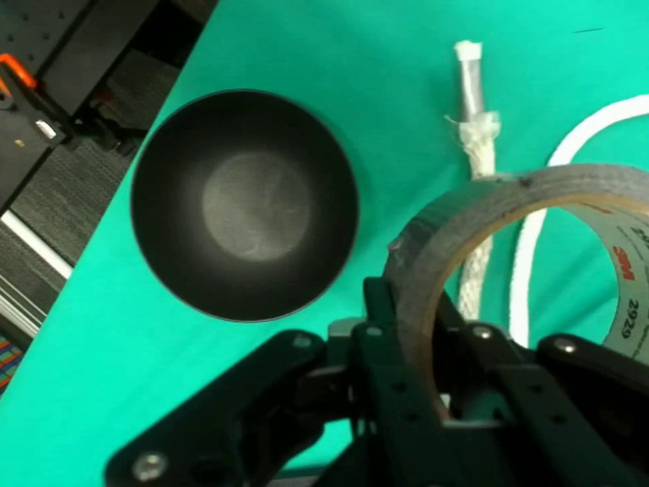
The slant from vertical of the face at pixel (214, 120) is 27°.
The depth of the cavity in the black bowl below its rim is 2.4 inches.
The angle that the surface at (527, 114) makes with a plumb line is 90°.
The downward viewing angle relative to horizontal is 81°.
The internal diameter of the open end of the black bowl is 6.3 inches.
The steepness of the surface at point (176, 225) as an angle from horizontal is 65°.
